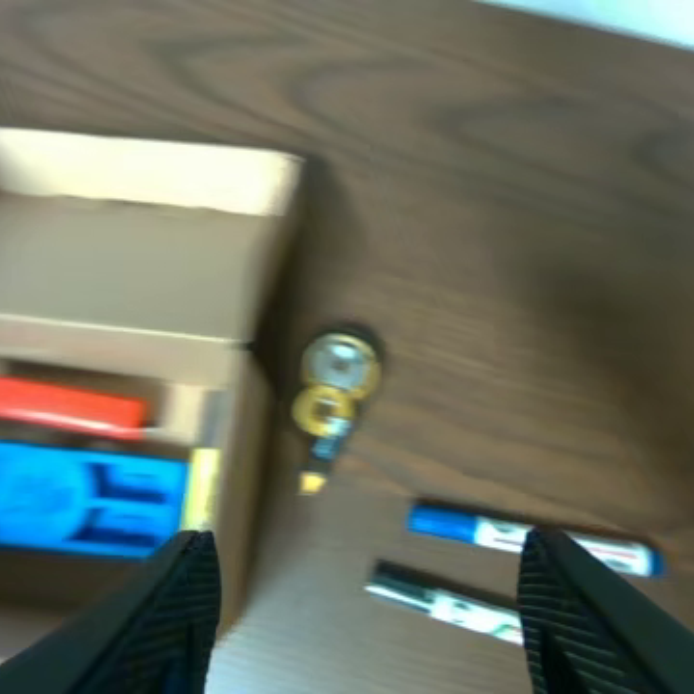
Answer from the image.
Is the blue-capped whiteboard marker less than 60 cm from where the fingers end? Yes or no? yes
